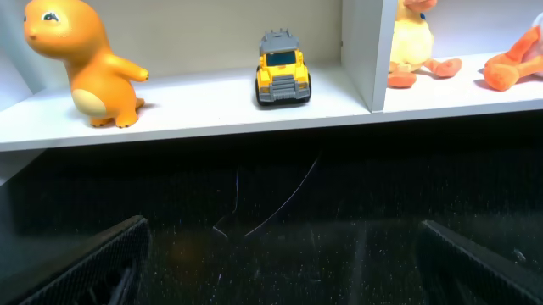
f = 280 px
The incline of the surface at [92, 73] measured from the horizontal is 78°.
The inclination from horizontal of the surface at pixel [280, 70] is 26°.
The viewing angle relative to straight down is 55°.
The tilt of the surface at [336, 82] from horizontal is 0°.
